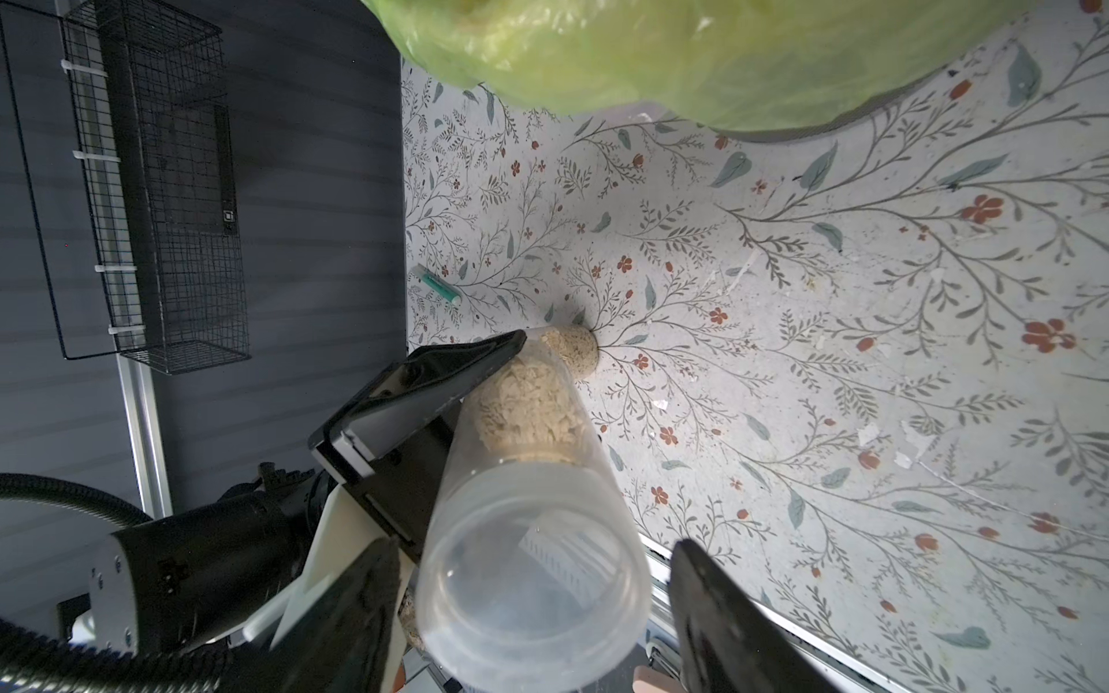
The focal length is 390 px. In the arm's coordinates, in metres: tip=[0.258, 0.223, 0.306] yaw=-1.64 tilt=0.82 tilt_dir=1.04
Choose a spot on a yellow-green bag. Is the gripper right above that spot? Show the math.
Yellow-green bag: pixel (741, 63)
Going straight down, the gripper lands at: (800, 373)
Gap right in the image ≈ 0.023 m (as if seen from straight overhead; perspective puts the point's pixel left of the landing spot)
Gap up in the image ≈ 0.116 m
Image right, in the arm's axes = (cos(yaw), sin(yaw)) = (cos(-1.64), sin(-1.64)) = (-0.069, -0.998)
Image up, in the arm's axes = (-sin(yaw), cos(yaw)) = (0.998, -0.069)
Move = gap right · image right + gap up · image up = 0.023 · (-0.069, -0.998) + 0.116 · (0.998, -0.069) = (0.114, -0.031) m
New position = tip + move = (0.258, 0.223) + (0.114, -0.031) = (0.372, 0.192) m
Distance to move = √(0.114² + (-0.031)²) = 0.118 m
Lined up (within 0.02 m)? 0.118 ≥ 0.02, so no
